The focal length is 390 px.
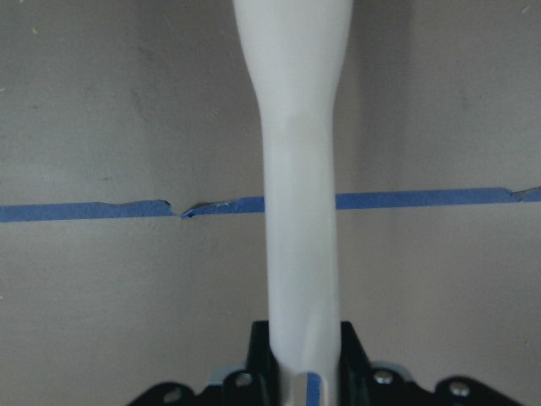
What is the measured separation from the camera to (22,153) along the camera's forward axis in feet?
0.66

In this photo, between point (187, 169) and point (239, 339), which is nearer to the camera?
point (187, 169)

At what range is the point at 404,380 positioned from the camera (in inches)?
4.39

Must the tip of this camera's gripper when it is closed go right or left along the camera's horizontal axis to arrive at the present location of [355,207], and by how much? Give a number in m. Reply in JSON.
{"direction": "right", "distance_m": 0.035}

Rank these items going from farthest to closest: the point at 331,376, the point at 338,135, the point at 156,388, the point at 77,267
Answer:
the point at 77,267 > the point at 338,135 > the point at 331,376 > the point at 156,388

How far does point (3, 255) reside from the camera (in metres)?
0.23

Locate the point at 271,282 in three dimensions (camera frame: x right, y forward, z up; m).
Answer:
(0.000, 0.132, -0.026)

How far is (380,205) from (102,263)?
16.5 centimetres

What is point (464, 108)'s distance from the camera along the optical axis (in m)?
0.20

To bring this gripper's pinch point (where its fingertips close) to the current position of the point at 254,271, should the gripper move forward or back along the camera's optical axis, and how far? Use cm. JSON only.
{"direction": "forward", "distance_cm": 7.8}

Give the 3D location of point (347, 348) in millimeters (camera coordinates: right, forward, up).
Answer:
(26, 134, -49)

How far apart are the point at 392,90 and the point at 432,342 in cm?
17.6

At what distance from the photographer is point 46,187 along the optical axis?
0.689 feet

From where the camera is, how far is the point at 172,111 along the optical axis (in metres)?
0.20

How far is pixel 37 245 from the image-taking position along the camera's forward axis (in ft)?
0.74

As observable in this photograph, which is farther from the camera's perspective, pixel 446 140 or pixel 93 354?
pixel 93 354

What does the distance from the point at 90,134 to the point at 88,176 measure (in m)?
0.02

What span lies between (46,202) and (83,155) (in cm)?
3.7

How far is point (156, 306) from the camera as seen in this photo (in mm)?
248

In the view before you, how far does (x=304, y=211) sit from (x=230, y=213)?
9.9cm

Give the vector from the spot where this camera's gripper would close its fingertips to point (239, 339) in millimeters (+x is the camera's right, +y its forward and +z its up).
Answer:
(-33, 101, -32)

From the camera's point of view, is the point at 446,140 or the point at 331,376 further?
the point at 446,140

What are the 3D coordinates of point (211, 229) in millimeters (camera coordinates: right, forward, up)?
(-34, 224, -14)

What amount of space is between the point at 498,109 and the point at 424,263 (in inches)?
3.78

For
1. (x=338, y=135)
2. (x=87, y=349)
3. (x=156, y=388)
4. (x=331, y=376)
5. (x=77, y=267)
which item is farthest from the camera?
(x=87, y=349)

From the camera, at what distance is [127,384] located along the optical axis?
277 mm

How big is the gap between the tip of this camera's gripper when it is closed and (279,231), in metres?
0.06
